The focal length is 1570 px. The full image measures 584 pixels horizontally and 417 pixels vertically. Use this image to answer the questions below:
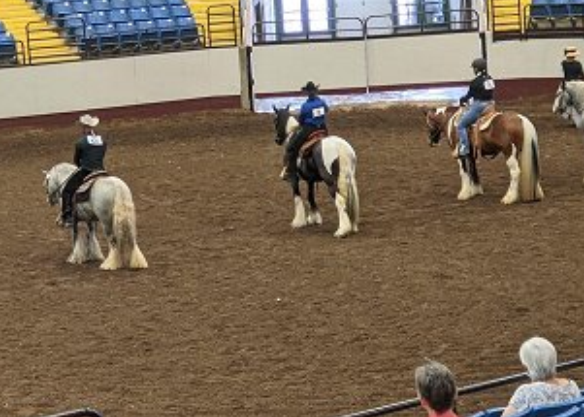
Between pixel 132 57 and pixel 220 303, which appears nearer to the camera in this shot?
pixel 220 303

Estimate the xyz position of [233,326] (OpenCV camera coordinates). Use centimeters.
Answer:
(-56, 113, 1506)

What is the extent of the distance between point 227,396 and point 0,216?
977 cm

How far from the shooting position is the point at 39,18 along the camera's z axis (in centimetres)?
3441

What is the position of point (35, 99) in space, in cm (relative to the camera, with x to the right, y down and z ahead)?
(-523, -222, 3189)

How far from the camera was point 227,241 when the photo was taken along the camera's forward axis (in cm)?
1920

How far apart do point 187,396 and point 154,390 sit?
0.37 metres

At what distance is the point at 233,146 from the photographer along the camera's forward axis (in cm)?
2718

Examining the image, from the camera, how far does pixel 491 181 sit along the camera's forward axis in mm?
22419

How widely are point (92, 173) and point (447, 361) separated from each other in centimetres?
600

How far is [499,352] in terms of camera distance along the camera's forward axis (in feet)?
44.9

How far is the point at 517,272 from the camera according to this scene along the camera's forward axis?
1670cm

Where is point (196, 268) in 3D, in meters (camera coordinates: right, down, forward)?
(-1.07, 0.68, 17.71)

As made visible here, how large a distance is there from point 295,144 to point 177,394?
23.7 feet

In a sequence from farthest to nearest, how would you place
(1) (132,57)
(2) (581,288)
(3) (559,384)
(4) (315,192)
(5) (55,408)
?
(1) (132,57) → (4) (315,192) → (2) (581,288) → (5) (55,408) → (3) (559,384)

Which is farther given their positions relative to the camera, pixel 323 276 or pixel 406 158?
pixel 406 158

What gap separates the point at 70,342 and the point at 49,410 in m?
2.19

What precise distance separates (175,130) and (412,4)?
29.5ft

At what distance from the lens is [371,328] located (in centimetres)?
1474

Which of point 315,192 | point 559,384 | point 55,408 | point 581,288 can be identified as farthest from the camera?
point 315,192

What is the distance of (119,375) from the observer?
1360 centimetres

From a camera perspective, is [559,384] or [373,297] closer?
[559,384]

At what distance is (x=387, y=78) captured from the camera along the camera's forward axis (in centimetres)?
3337
